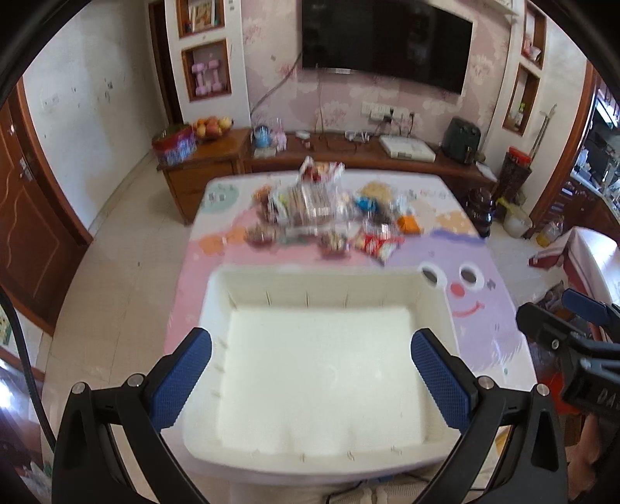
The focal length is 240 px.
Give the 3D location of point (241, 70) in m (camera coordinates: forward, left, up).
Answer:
(1.002, 0.385, 1.103)

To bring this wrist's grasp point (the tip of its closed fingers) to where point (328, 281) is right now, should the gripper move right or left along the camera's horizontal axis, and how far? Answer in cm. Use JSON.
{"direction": "right", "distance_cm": 2.6}

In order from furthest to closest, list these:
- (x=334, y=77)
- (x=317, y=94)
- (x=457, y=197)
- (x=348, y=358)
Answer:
1. (x=457, y=197)
2. (x=317, y=94)
3. (x=334, y=77)
4. (x=348, y=358)

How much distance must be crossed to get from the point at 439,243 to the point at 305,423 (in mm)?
418

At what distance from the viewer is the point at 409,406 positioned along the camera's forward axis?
26.7cm

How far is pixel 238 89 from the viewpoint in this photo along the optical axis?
1096 millimetres

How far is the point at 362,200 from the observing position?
460 millimetres

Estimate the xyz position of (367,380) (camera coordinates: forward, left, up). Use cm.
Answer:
(29.4, -8.1, -16.3)

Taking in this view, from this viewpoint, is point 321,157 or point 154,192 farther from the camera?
point 154,192

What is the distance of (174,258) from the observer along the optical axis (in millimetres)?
1262

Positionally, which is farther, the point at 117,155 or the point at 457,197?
the point at 117,155

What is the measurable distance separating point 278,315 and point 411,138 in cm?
160.0

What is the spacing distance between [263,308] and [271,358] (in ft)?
0.267

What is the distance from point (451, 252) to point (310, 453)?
0.442 metres

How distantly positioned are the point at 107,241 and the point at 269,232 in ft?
5.856

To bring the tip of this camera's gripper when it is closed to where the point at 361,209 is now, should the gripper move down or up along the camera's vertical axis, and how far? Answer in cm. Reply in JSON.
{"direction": "up", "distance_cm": 14.2}

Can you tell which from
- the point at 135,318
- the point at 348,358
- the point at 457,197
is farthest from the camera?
the point at 457,197

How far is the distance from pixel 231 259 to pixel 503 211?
200.0 cm

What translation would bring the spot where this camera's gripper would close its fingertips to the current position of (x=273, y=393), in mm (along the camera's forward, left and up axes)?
(154, 47, -140)

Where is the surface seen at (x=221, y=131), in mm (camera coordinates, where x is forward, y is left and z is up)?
(1133, 492, 738)

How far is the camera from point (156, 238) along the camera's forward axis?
1.368 m

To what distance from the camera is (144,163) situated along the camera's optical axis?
202.2cm

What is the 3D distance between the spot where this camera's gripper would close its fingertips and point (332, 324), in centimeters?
22.6

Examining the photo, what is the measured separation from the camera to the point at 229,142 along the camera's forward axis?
3.739ft

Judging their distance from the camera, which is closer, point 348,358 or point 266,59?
point 348,358

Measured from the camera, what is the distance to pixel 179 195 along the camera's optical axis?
121.7cm

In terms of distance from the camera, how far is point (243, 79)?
3.436ft
